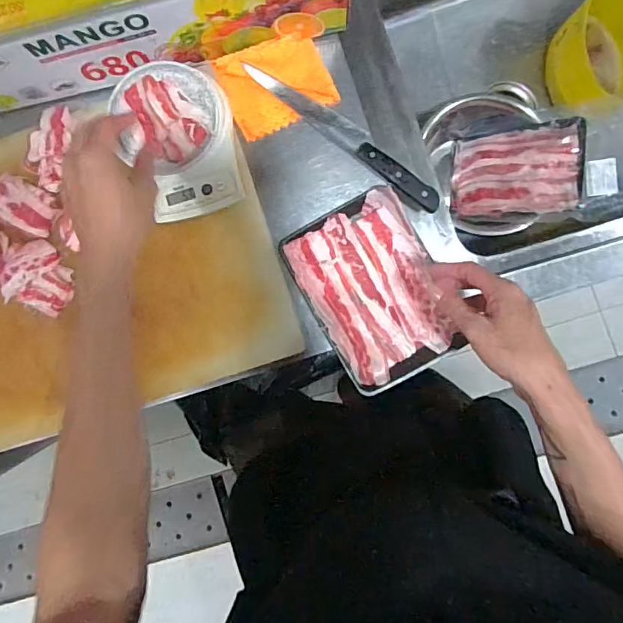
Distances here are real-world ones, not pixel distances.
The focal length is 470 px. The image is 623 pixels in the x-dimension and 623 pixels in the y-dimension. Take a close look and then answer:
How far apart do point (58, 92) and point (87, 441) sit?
459 millimetres

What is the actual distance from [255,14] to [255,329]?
380 millimetres

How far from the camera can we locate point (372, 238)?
599 millimetres

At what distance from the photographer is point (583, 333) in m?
1.425

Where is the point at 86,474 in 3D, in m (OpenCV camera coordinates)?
(-0.176, 0.123, 0.373)

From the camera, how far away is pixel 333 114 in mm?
598

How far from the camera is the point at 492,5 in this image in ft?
2.789

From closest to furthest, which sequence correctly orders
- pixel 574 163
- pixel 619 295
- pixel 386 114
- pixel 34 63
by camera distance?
pixel 34 63
pixel 386 114
pixel 574 163
pixel 619 295

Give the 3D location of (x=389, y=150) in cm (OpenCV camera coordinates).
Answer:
(10.8, -23.3, 65.1)

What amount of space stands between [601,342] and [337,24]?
120.2 centimetres

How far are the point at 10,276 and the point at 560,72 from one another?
37.92 inches

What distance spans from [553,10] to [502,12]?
0.090m

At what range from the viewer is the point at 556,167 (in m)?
0.780

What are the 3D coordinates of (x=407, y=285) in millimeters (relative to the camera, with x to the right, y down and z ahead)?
(118, -38, 604)

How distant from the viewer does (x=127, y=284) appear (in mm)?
411

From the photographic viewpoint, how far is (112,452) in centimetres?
39.0

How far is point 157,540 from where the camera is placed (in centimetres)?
144.1

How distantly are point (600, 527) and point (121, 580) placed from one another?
36.6 centimetres

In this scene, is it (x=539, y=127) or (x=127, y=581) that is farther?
(x=539, y=127)

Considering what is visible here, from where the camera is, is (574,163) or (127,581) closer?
(127,581)

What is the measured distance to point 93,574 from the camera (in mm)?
359

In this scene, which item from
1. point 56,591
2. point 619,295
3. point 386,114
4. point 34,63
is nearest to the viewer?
point 56,591

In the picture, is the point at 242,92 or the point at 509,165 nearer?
the point at 242,92
